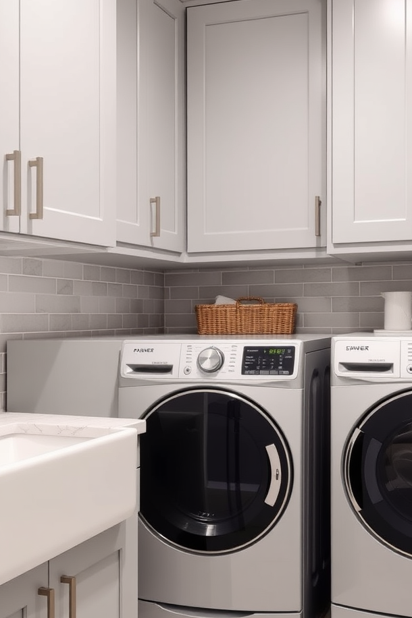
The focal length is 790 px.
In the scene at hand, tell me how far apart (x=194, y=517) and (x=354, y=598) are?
0.57 m

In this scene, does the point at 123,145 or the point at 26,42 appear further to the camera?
the point at 123,145

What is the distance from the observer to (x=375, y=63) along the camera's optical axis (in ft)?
9.33

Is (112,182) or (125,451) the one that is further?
(112,182)

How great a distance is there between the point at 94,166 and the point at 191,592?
1.39 m

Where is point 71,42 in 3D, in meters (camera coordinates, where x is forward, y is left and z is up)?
(2.20, 0.36, 0.71)

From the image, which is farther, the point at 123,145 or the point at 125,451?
the point at 123,145

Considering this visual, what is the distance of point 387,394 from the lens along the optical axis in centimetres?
242

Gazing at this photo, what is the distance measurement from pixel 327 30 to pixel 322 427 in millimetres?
1439

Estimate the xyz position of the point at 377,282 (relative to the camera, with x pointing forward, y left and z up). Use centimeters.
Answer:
(330, -71, 11)

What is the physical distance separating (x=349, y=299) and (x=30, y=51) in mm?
1782

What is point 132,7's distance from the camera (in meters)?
2.74

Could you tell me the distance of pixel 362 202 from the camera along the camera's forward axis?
286 cm

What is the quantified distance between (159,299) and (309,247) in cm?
87

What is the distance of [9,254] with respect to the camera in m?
2.50

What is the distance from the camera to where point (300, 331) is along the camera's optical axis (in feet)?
11.2

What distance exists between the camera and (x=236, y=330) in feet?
10.2

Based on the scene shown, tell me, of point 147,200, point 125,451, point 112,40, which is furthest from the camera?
point 147,200

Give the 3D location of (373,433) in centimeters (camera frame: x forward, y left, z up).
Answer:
(243, -52, -39)

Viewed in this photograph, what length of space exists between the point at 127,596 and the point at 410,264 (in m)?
1.88

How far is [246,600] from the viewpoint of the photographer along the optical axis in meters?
2.47

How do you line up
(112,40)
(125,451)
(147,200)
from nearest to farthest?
1. (125,451)
2. (112,40)
3. (147,200)

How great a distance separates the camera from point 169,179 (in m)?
3.04
